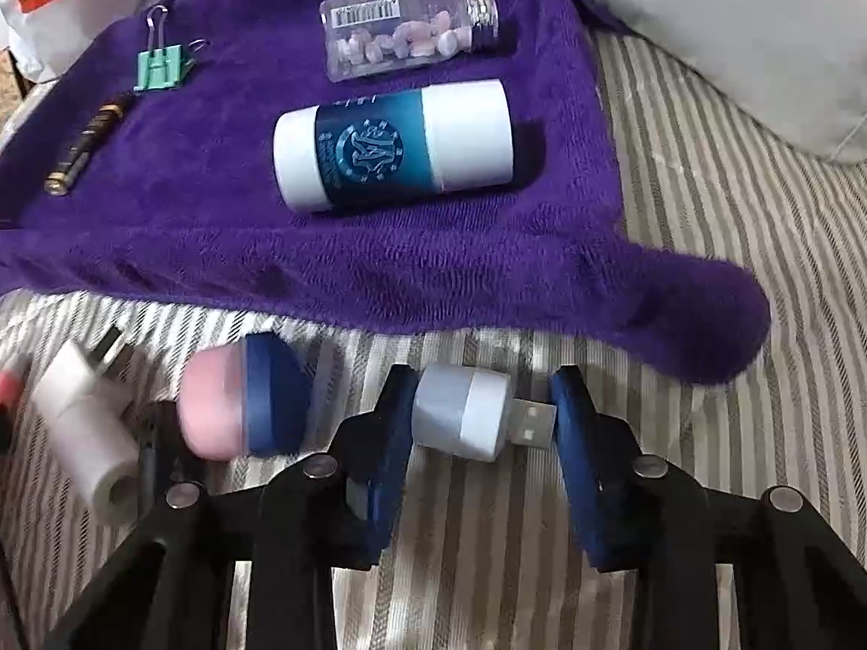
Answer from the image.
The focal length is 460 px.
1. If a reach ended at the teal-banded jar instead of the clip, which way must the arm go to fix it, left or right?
Left.
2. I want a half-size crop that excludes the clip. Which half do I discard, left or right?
Left.
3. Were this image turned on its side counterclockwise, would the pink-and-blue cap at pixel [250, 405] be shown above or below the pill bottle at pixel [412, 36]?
Below.
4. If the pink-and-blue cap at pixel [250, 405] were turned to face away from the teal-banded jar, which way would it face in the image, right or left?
Left.
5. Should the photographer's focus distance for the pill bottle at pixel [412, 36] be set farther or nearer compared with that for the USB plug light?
Farther.
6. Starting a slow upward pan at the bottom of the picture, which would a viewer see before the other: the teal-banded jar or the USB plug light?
The USB plug light.
